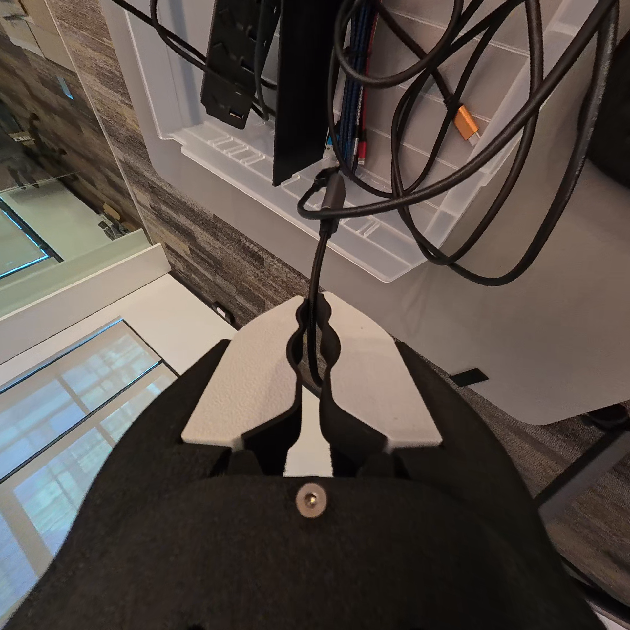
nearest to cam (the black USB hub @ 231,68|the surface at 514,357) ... black USB hub @ 231,68
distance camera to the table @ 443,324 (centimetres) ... 32
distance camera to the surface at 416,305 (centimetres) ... 33
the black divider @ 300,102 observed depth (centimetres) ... 21
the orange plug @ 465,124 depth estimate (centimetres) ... 19
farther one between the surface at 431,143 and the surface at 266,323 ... surface at 431,143
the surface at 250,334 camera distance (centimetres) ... 10
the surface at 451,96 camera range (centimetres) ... 19
